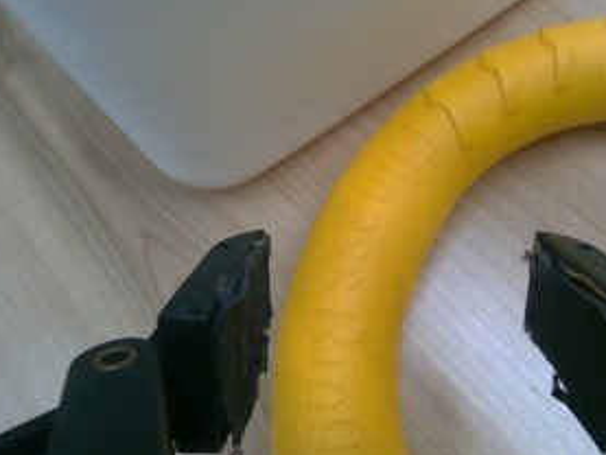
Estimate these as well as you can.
[INFO] sensor-to-point at (510, 289) distance (mm): 177
[INFO] more distant: the point at (265, 79) or the point at (348, 272): point at (265, 79)
[INFO] camera depth of the point at (484, 169) (mm): 179
[INFO] direct distance the point at (134, 73)–the point at (171, 62) (mm): 12
[INFO] measured distance the point at (467, 138) to the point at (484, 169) (mm): 19
[INFO] the point at (171, 62) depth (from camera) (mm): 151
